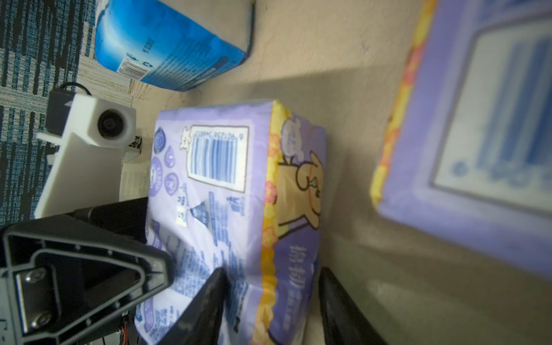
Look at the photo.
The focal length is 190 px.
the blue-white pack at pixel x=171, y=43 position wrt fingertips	left: 7.4 cm, up: 10.2 cm, forward: 9.9 cm
